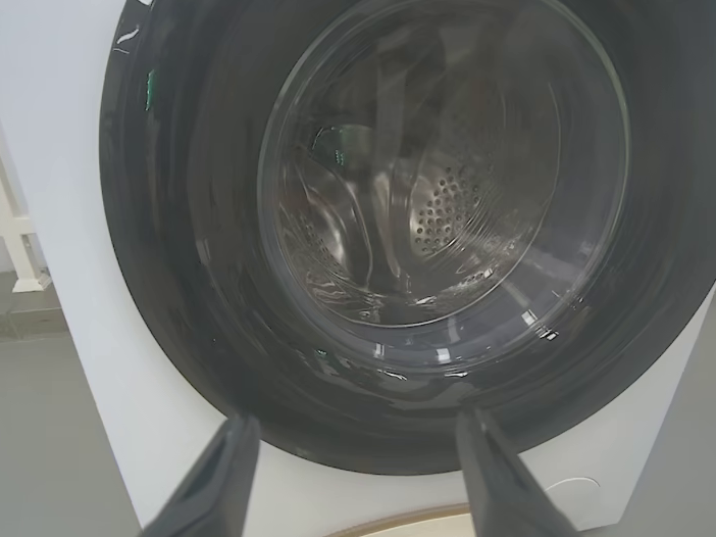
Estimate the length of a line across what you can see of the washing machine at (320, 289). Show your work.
True size ~ 51.3 cm
Edges: (58, 289), (712, 289)
Apparent size = 712 - 58 = 654 px
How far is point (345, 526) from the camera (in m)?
0.54
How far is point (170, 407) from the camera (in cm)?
42.3
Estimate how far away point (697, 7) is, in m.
0.32
